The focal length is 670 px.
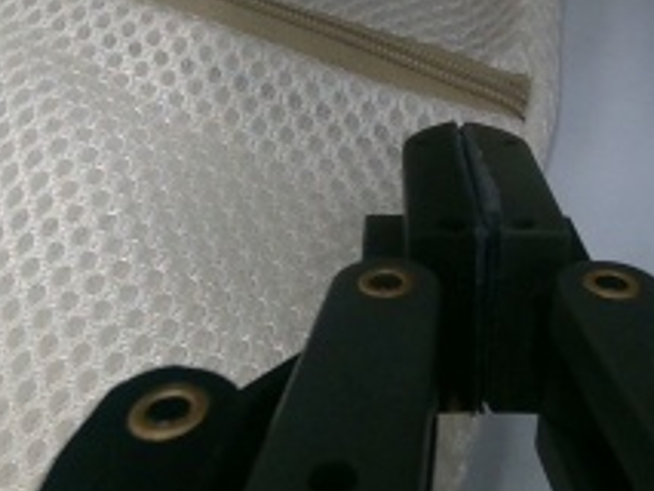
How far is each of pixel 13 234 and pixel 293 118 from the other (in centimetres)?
4.8

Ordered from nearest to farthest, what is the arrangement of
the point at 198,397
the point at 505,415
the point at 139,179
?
the point at 198,397, the point at 505,415, the point at 139,179

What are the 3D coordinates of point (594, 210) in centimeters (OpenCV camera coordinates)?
(4.7, -0.6, 11.2)

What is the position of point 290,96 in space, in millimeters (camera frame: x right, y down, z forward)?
(-6, -26, 118)

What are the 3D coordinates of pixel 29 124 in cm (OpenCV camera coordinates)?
(-5.0, -2.1, 11.9)

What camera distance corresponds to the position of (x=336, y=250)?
0.098 m

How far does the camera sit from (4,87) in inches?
4.81

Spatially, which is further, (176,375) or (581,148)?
(581,148)

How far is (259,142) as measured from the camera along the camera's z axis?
4.56 inches

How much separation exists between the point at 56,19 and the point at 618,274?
0.352ft

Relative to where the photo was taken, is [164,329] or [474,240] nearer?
[474,240]

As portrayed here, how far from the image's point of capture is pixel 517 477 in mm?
89

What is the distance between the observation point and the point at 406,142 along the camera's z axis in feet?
0.319

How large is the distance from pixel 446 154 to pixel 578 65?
0.050m

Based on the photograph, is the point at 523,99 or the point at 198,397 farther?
the point at 523,99

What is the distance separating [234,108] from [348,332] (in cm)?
6.2

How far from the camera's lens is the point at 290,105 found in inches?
4.61

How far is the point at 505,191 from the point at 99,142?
0.070 meters

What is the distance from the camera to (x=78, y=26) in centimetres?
12.5

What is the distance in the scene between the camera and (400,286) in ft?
0.245

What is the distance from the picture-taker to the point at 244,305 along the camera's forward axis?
9.9cm

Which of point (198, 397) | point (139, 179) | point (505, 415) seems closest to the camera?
point (198, 397)
